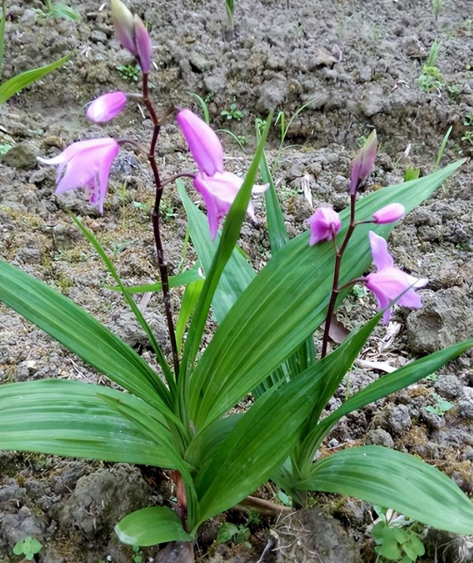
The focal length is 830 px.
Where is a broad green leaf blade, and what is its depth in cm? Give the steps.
Location: (287, 304)
Edges: (190, 405), (462, 160)
Size in the image = sqrt((462 - 190)**2 + (405 - 160)**2) = 366 px
Physical size ~ 27.7 cm
Depth = focal length * physical size / size in the image = 830 * 27.7 / 366 = 62.8 cm
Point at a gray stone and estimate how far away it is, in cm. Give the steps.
Location: (104, 500)
Edges: (61, 526), (142, 478)
Size in the image = sqrt((142 - 61)**2 + (526 - 478)**2) = 94 px
Physical size ~ 7.6 cm
Depth = focal length * physical size / size in the image = 830 * 7.6 / 94 = 67.1 cm
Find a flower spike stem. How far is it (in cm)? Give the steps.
Location: (156, 222)
Edges: (145, 73), (177, 381)
Size in the image = sqrt((177 - 145)**2 + (381 - 73)**2) = 310 px
Physical size ~ 21.1 cm
Depth = focal length * physical size / size in the image = 830 * 21.1 / 310 = 56.5 cm
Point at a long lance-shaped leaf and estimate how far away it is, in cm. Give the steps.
Location: (220, 259)
Edges: (179, 383), (269, 117)
Size in the image = sqrt((269 - 179)**2 + (383 - 117)**2) = 281 px
Physical size ~ 19.3 cm
Depth = focal length * physical size / size in the image = 830 * 19.3 / 281 = 57.0 cm
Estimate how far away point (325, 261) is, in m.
0.634
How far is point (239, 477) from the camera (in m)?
0.608
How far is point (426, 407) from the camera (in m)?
0.797
